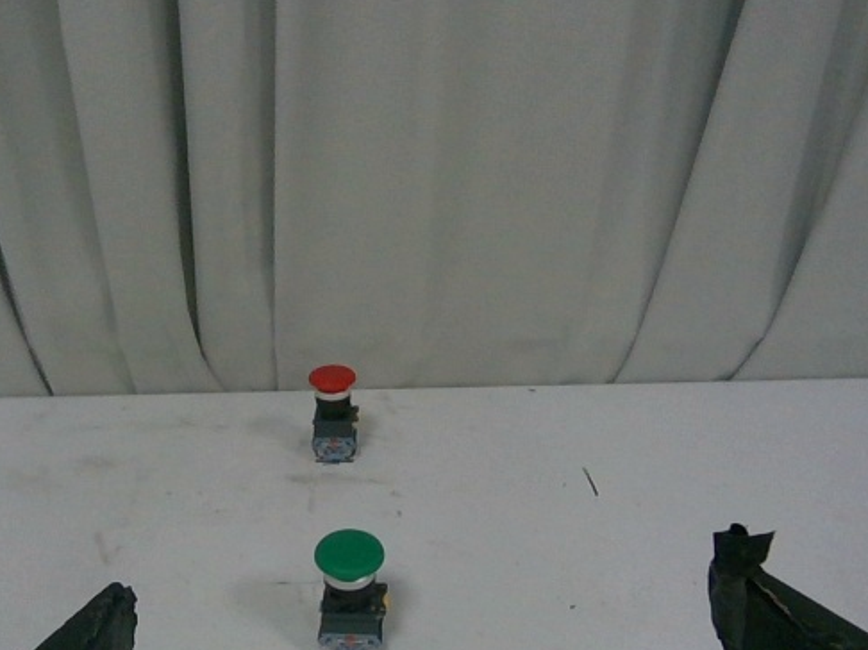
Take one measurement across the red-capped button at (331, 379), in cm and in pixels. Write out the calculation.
Real size ~ 3.6 cm
Opposite edges: (309, 379), (354, 379)
Apparent size = 354 - 309 = 45 px
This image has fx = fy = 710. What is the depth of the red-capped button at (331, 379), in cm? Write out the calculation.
Depth = focal length * real size / apparent size = 710 * 3.6 / 45 = 56.8 cm
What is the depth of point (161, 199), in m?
0.57
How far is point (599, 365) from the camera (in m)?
0.69
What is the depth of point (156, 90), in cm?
52.8
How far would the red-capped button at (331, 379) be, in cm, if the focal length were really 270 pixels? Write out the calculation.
Depth = focal length * real size / apparent size = 270 * 3.6 / 45 = 21.6 cm
